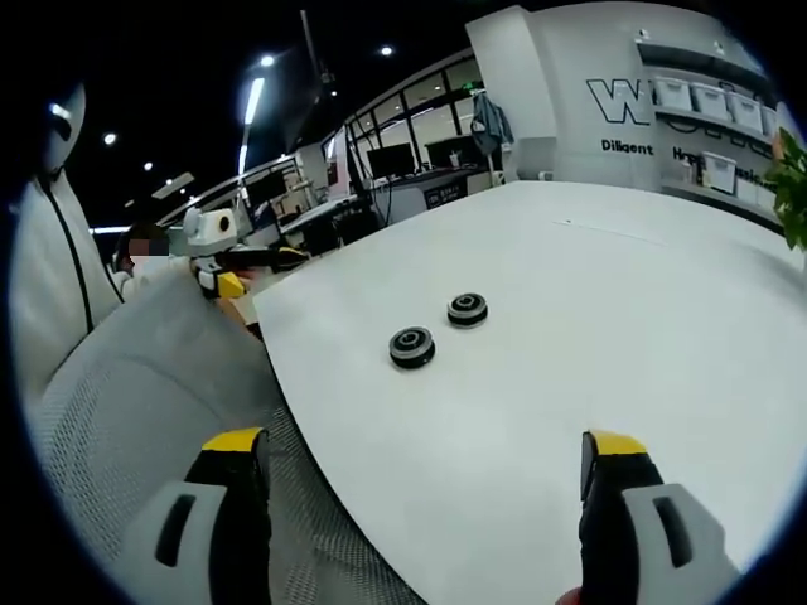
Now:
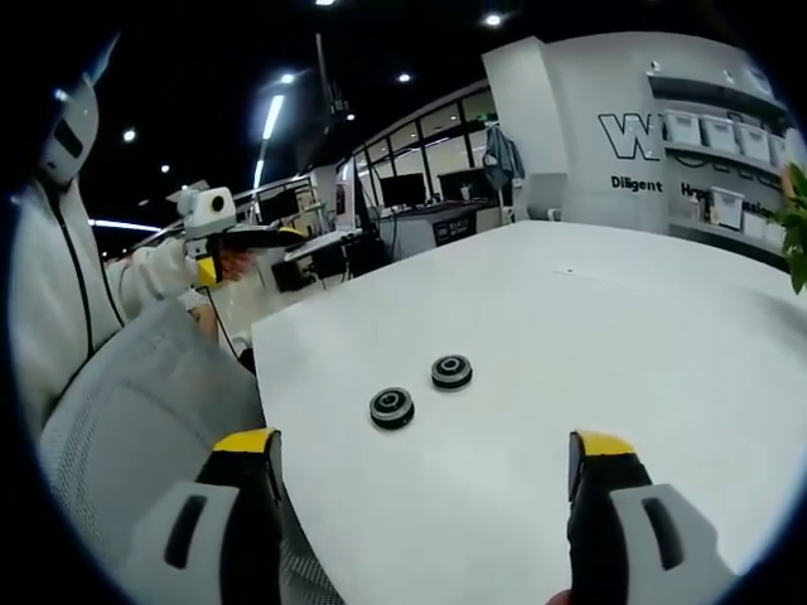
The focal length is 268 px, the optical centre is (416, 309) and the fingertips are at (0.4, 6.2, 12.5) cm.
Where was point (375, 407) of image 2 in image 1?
[394, 346]
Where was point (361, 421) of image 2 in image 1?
[379, 365]
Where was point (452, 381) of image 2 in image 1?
[468, 317]
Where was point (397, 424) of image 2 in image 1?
[417, 362]
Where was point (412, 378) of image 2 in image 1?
[430, 318]
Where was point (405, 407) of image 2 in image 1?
[425, 345]
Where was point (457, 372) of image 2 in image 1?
[472, 308]
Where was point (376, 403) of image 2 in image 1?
[396, 342]
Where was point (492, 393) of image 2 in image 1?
[507, 332]
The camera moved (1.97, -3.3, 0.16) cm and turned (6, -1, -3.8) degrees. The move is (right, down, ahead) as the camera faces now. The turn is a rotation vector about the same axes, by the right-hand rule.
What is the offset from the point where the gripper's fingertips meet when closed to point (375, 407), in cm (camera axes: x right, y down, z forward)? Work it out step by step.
In image 1: (394, 346)
Lens distortion: too large to triangulate
Estimated depth ≈ 24.1 cm
Right of the camera ≈ -3.9 cm
Down from the camera ≈ 9.4 cm
From the fingertips = (right, down, depth) - fingertips = (-3.9, 9.4, 24.1) - (0.4, 6.2, 12.5) = (-4.3, 3.2, 11.6) cm
Would closing now pinch that exact spot? no
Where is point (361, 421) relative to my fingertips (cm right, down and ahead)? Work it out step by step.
In image 1: (379, 365)
Lens distortion: too large to triangulate
Estimated depth ≈ 25.1 cm
Right of the camera ≈ -5.6 cm
Down from the camera ≈ 11.4 cm
From the fingertips = (right, down, depth) - fingertips = (-5.6, 11.4, 25.1) - (0.4, 6.2, 12.5) = (-6.0, 5.2, 12.6) cm
Would closing now pinch that exact spot? no
